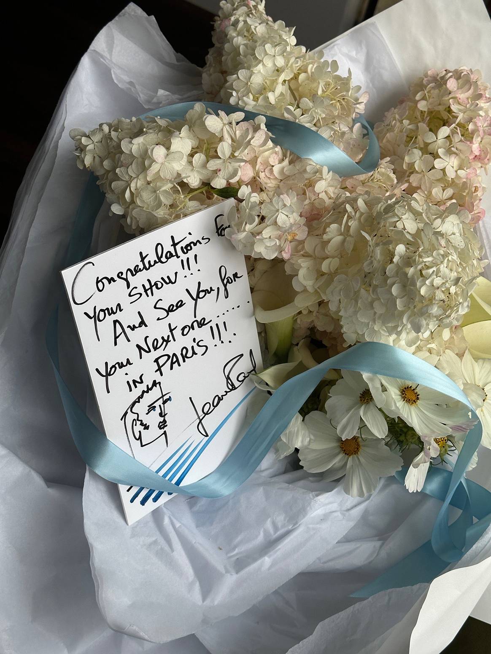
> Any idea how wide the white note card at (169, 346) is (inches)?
5.3 inches
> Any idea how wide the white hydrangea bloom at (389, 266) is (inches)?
5.2 inches
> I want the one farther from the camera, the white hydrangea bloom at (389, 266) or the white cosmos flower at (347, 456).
the white cosmos flower
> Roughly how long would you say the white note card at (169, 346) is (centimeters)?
21.0 centimeters
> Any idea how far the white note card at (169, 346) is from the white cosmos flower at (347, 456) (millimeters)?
166 millimeters
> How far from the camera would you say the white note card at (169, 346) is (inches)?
25.4 inches
